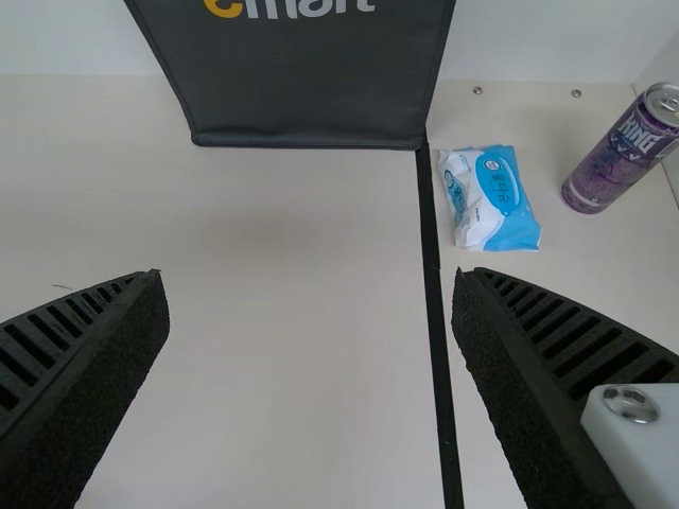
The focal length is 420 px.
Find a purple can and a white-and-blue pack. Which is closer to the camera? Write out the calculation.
Purple can: at (644, 135), depth ~ 38.4 cm
White-and-blue pack: at (493, 220), depth ~ 43.9 cm
Comparison: 38.4 < 43.9
Closer: purple can
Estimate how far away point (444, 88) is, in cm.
59.4
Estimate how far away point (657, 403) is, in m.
0.06
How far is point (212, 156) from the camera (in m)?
0.53
